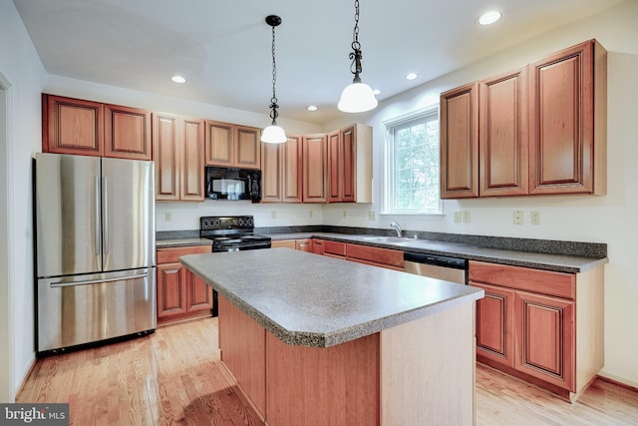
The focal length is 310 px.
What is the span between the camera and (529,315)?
2.05 meters

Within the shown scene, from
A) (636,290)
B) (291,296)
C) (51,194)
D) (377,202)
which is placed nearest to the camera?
(291,296)

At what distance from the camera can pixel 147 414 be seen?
1.88 metres

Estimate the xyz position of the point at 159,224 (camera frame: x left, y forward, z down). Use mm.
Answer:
(1919, 3740, 143)

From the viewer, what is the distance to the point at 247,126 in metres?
4.11

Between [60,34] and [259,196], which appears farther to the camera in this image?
[259,196]

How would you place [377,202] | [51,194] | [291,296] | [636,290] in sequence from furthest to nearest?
[377,202] → [51,194] → [636,290] → [291,296]

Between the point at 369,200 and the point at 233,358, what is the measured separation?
2.59 m

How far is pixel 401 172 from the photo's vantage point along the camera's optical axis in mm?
3822

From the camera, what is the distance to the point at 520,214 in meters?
2.58

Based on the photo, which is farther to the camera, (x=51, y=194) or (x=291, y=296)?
(x=51, y=194)

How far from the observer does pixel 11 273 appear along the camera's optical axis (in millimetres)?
2047

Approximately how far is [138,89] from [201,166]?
1.08m

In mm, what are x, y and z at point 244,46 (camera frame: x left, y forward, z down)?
(624, 2619, -1398)

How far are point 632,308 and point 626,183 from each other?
0.83 m

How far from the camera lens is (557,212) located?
2.38 metres

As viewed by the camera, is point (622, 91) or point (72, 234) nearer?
point (622, 91)

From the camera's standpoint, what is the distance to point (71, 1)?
6.66 feet

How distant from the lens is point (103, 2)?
6.70 feet

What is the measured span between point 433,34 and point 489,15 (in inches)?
15.6

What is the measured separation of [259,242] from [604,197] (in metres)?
3.16

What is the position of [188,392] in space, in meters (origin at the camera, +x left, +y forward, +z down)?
(0.88, 2.11, 1.21)

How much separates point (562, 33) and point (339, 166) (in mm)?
2508
